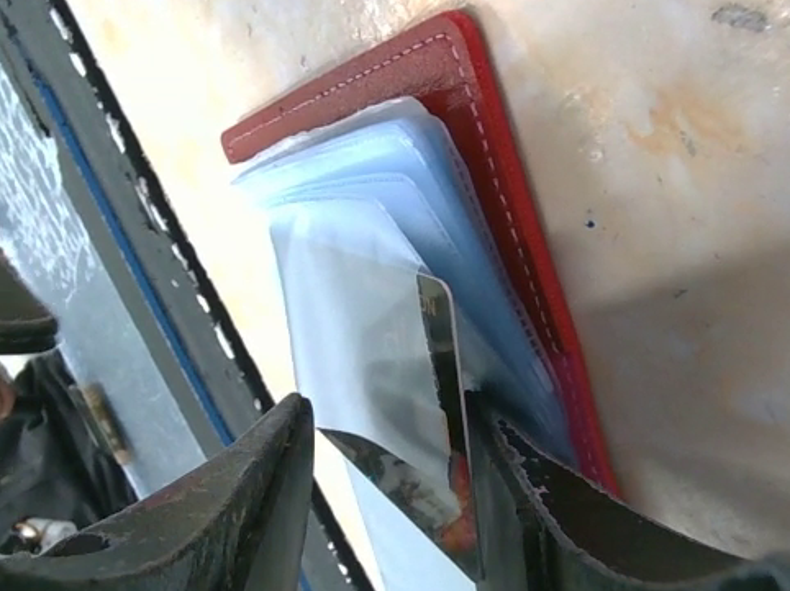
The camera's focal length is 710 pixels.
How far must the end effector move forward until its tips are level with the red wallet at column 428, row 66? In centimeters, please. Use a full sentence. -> In the pointing direction, the distance still to close between the jaws and the red wallet at column 428, row 66 is 2.4 centimeters.
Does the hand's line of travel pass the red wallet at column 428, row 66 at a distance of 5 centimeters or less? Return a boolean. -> False
